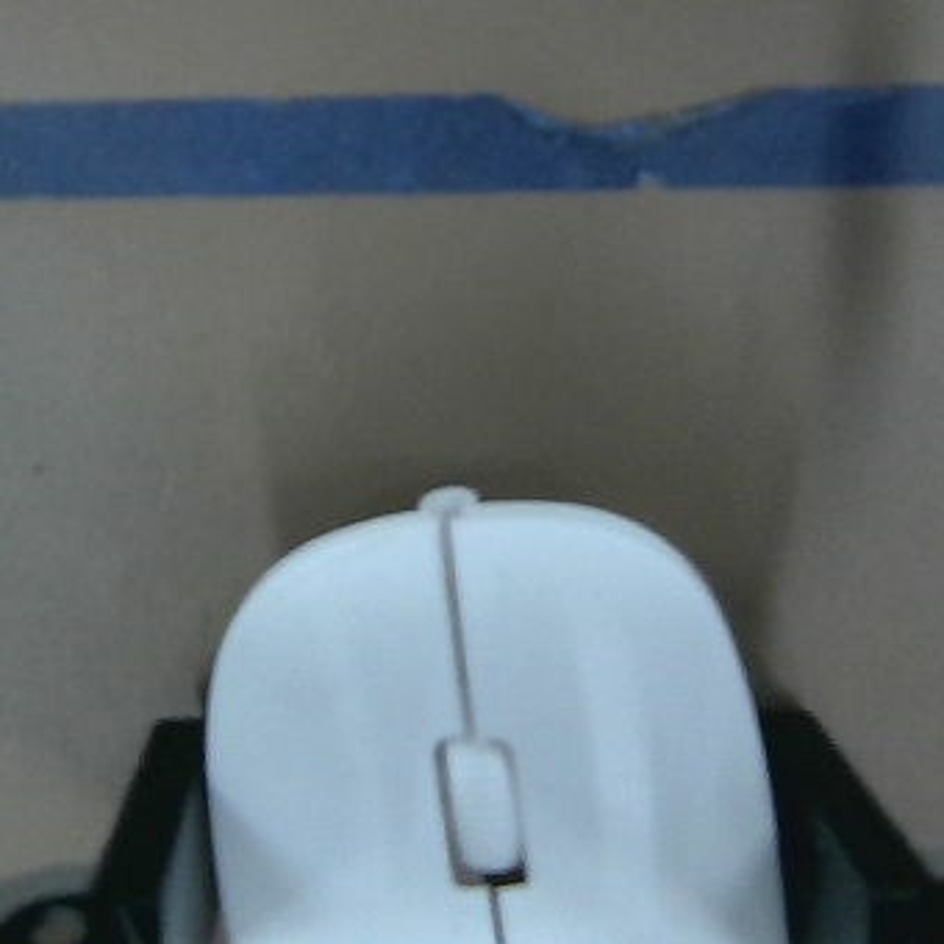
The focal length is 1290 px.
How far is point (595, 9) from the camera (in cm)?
12.6
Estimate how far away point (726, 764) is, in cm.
13.0
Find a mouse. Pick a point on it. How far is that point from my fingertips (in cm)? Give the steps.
Where the fingertips would meet: pixel (478, 776), depth: about 16.0 cm
Mouse: pixel (484, 756), depth: about 13.1 cm
Forward = object depth - fingertip depth = 13.1 - 16.0 = -2.9 cm
Right of the fingertips: about -0.1 cm
Down from the fingertips: about -1.2 cm
Straight-line distance = sqrt(forward^2 + right^2 + down^2) = sqrt((-2.9)^2 + (-0.1)^2 + (-1.2)^2) = 3.1 cm
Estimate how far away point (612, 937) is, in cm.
13.0
